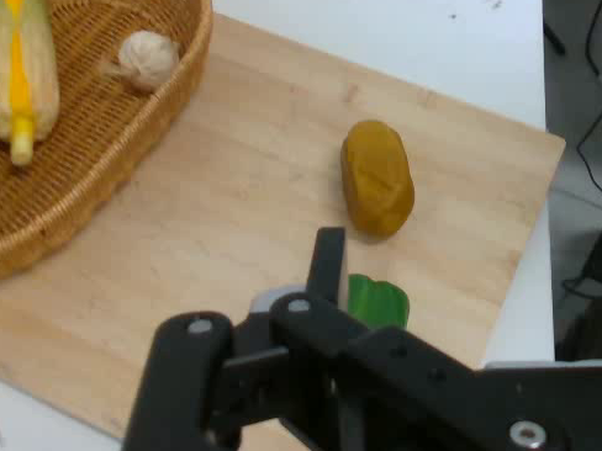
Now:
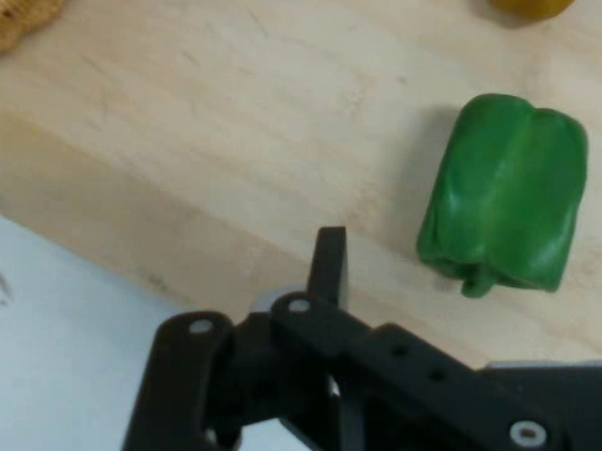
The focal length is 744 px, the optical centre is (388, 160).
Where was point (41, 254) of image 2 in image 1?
[32, 409]
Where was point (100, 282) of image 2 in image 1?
[73, 428]
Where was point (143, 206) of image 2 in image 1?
[110, 370]
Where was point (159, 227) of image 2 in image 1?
[120, 384]
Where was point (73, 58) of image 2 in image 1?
[73, 273]
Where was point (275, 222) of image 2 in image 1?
hidden
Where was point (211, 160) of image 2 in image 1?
hidden
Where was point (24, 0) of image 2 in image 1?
[54, 224]
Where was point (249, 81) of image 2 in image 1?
[193, 283]
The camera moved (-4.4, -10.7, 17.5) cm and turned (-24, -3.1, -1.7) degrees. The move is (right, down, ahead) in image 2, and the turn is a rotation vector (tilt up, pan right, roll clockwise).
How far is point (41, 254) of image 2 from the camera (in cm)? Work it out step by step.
Match in image 1: (32, 409)
Lens distortion: small
With the camera's turn undone = (32, 409) rotated by (24, 3.1, 1.7) degrees = (93, 77)
Disparity in y = 77 - 254 = -177 px
Pixels from centre = 77 - 160 = -83 px
Depth = (focal length * move down - pixels from centre * move ahead) / disparity = (744 * (-10.7) - (-83) * 17.5) / (-177) = (-7960.8 - (-1452.5)) / (-177) = -6508.3 / (-177) = 36.8 cm
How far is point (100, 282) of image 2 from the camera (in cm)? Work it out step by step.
Match in image 1: (73, 428)
Lens distortion: small
With the camera's turn undone = (73, 428) rotated by (24, 3.1, 1.7) degrees = (133, 95)
Disparity in y = 95 - 282 = -187 px
Pixels from centre = 95 - 160 = -65 px
Depth = (focal length * move down - pixels from centre * move ahead) / disparity = (744 * (-10.7) - (-65) * 17.5) / (-187) = (-7960.8 - (-1137.5)) / (-187) = -6823.3 / (-187) = 36.5 cm
